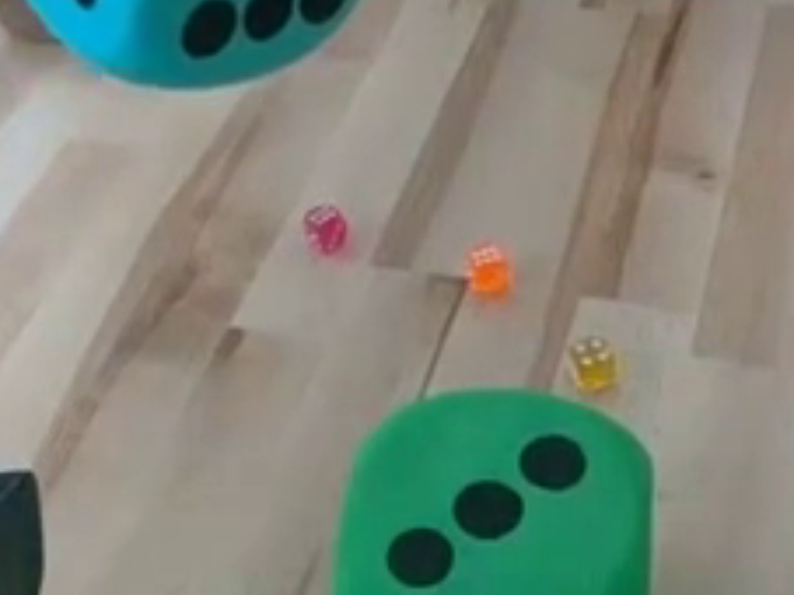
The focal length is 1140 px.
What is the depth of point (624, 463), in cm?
29.0
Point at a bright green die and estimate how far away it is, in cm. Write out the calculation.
Position in the image: (491, 572)
Opposite edges: (339, 570), (649, 587)
Span in the image = √((649 - 339)² + (587 - 570)²) = 310 px
Actual span ≈ 7.6 cm
Distance = focal length × actual span / span in the image = 1140 × 7.6 / 310 = 27.9 cm
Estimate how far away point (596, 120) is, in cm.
49.6
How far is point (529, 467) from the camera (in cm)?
29.3
